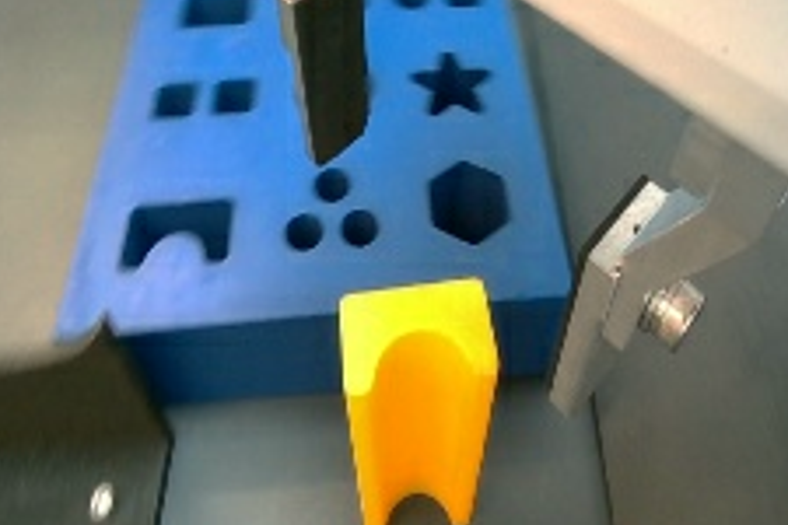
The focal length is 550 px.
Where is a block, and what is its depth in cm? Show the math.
Location: (422, 362)
Edge pixels: (352, 419), (490, 399)
Span in the image = √((490 - 352)² + (419 - 399)²) = 139 px
Physical span ≈ 4.4 cm
Depth = focal length · physical span / span in the image = 550 · 4.4 / 139 = 17.4 cm
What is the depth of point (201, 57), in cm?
31.5
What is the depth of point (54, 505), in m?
0.244
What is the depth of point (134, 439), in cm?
25.6
